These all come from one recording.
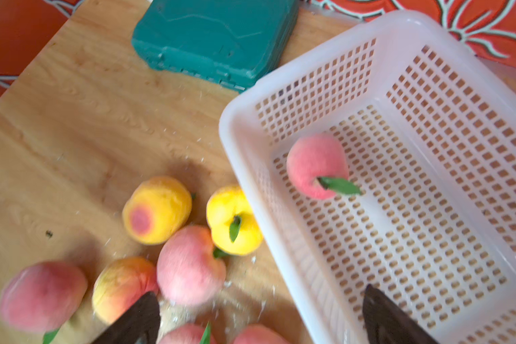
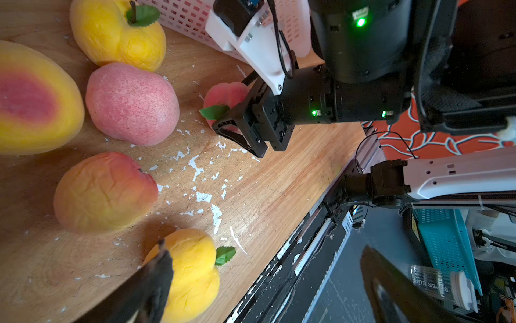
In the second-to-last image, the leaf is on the right.
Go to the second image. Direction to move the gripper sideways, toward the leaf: left.
